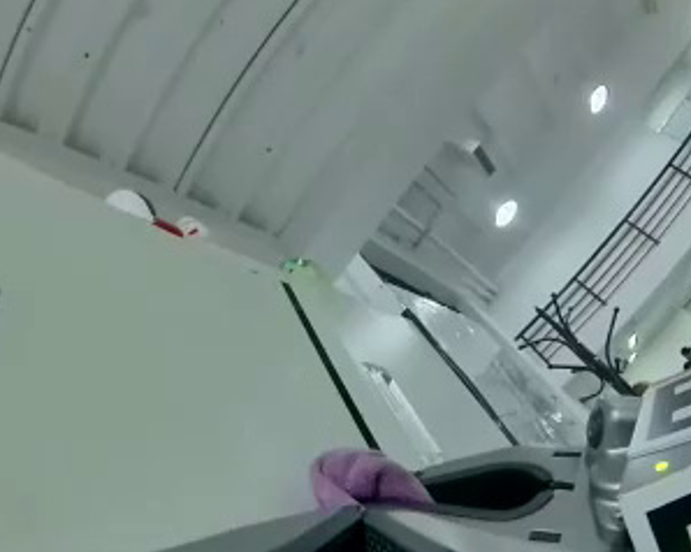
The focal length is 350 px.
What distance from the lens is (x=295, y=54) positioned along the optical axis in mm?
1211

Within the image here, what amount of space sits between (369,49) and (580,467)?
5.032ft

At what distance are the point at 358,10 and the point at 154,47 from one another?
72.6 cm

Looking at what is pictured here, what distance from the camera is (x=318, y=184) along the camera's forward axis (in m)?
1.521

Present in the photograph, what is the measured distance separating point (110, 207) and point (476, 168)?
546.9cm

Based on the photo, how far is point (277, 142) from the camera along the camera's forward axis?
138.0cm

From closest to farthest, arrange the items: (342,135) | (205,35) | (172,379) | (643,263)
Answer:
(172,379) < (205,35) < (342,135) < (643,263)

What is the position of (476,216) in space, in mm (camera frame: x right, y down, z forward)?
(2150, -1020, 5595)

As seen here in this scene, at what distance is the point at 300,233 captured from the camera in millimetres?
1526

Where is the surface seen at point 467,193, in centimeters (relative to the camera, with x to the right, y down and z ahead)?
(186.4, -131.3, 525.1)

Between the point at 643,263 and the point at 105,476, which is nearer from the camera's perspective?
the point at 105,476

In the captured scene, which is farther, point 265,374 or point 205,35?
point 205,35

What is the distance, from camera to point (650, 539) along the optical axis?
0.053m

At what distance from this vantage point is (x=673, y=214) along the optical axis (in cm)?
487.2

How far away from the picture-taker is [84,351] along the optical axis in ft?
0.487

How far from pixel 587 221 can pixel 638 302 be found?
1765 millimetres

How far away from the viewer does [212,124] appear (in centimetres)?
123.1

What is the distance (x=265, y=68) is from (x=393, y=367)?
124.2 cm

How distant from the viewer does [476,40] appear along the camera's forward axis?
3.996ft

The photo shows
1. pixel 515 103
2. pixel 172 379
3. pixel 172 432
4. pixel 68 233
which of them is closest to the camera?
pixel 172 432

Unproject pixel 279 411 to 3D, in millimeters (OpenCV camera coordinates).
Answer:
(-43, 86, 212)

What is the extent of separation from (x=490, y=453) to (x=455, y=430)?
0.183 m

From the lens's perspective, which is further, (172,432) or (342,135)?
(342,135)
